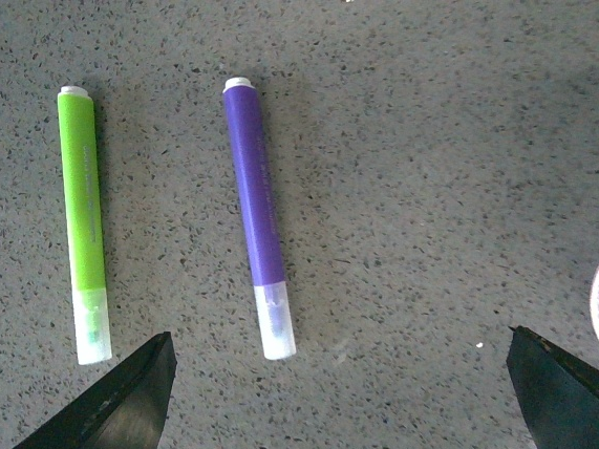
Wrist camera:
the purple pen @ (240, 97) ahead of fingertips along the approach axis ... 13.0 cm
forward distance from the fingertips along the gripper's axis to the lime-green marker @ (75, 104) ... 13.1 cm
the lime-green marker lateral side vs the fingertips ... left
the purple pen left/right from fingers ... left 3.5 cm
